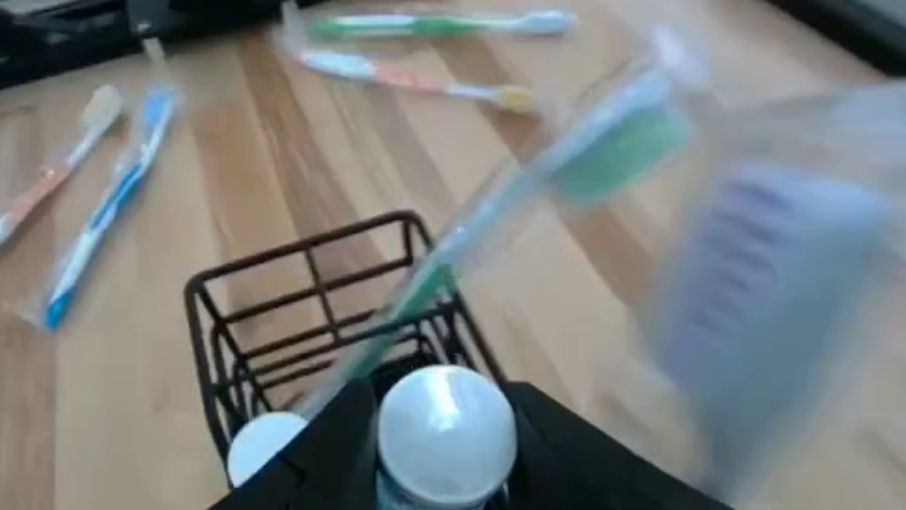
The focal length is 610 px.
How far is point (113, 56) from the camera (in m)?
0.459
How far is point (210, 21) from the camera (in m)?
0.451
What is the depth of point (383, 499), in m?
0.100
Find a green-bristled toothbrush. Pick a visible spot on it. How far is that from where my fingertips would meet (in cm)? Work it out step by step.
Where the fingertips would meet: pixel (441, 405), depth ≈ 10.9 cm
Green-bristled toothbrush: pixel (552, 21), depth ≈ 42.3 cm
Ahead = object depth − fingertip depth = 42.3 − 10.9 = 31.4 cm
Right of the fingertips ≈ 10.8 cm
Down from the fingertips ≈ -21.6 cm
Distance = √(ahead² + right² + down²) = √(31.4² + 10.8² + (-21.6)²) = 39.6 cm
